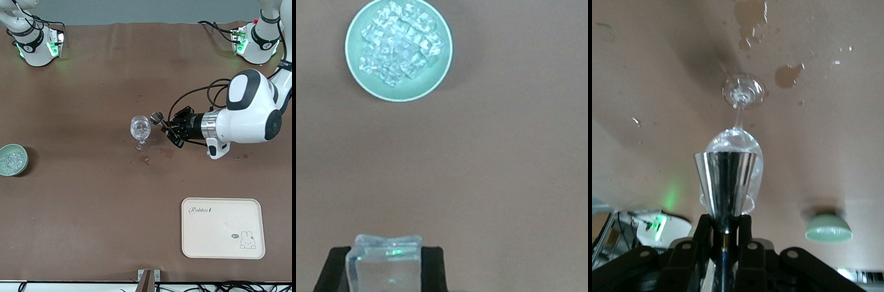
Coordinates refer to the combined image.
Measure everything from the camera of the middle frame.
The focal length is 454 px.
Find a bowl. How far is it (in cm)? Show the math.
Position in the image: (354, 64)
Endpoints: (345, 48), (453, 48)
Span in pixels = 453 - 345 = 108 px
Physical span ≈ 13.6 cm
Depth = focal length × physical span / span in pixels = 454 × 13.6 / 108 = 57.2 cm
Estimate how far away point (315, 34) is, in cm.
61.4
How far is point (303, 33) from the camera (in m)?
0.614
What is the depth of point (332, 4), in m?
0.605
